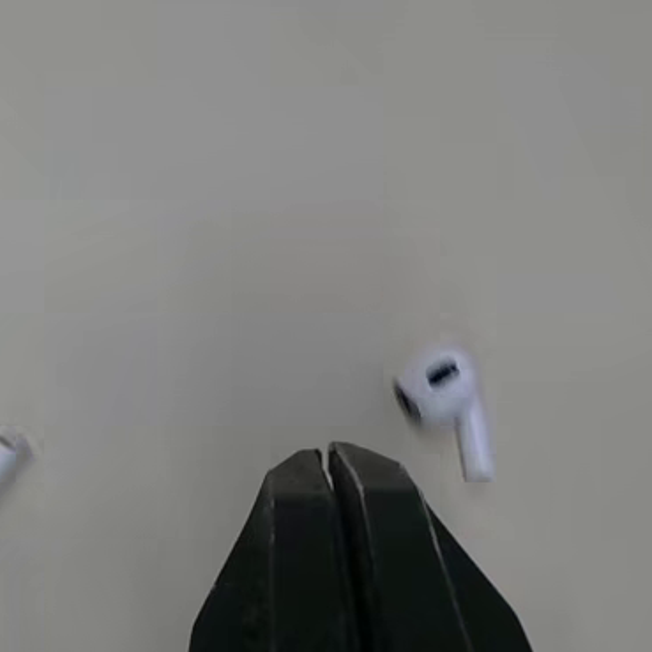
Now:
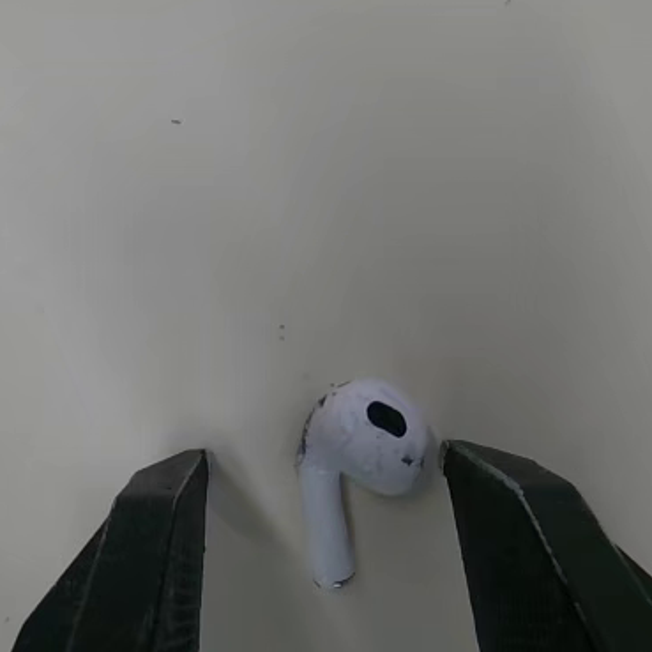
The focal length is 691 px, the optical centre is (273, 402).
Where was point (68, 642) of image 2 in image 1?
on the gripper
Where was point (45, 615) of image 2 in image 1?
on the gripper
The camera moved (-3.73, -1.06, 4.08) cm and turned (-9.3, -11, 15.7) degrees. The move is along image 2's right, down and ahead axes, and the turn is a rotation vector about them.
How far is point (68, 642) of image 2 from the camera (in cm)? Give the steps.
In image 1: it moves with the camera, so can't triangulate
Estimated depth ≈ 6.5 cm
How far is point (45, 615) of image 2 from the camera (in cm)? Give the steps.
In image 1: it moves with the camera, so can't triangulate
Estimated depth ≈ 6.8 cm
